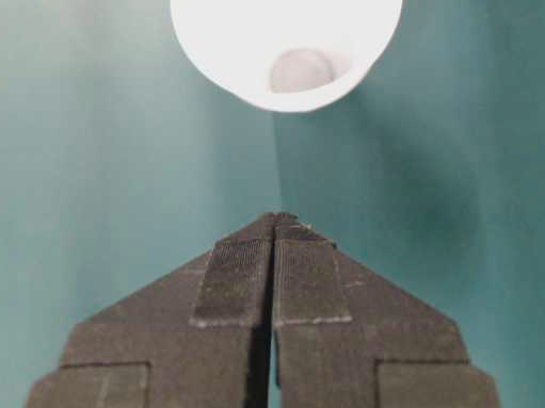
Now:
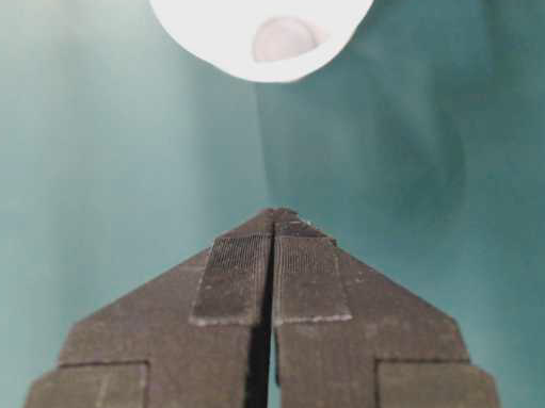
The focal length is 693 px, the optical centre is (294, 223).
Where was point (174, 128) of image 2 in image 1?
[195, 152]
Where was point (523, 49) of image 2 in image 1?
[528, 77]
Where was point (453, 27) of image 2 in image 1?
[462, 56]
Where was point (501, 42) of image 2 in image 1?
[508, 70]
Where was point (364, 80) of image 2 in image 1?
[377, 106]
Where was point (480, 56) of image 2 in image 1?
[488, 84]
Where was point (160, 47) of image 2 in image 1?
[182, 74]
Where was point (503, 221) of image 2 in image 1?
[511, 241]
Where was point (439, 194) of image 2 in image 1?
[450, 216]
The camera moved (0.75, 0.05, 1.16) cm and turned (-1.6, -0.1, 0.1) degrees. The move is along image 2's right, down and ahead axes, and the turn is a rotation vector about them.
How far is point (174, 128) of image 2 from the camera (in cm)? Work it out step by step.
Same point in image 1: (195, 152)
Lens distortion: small
Corrected for the turn = (195, 152) rotated by (1.6, 0.1, -0.1) degrees = (196, 133)
Disparity in x = 196 − 174 = 22 px
Pixels from centre = 196 − 294 = -98 px
Depth = (focal length × move right − pixels from centre × move ahead) ÷ disparity = (693 × 0.75 − (-98) × 1.16) ÷ 22 = (519.75 − (-113.68)) ÷ 22 = 633.43 ÷ 22 = 28.8 cm
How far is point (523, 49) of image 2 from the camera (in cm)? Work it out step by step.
Same point in image 1: (528, 77)
Lens distortion: small
Corrected for the turn = (528, 77) rotated by (1.6, 0.1, -0.1) degrees = (531, 56)
Disparity in x = 531 − 523 = 8 px, too small to triangulate
Depth ≈ 28.5 cm
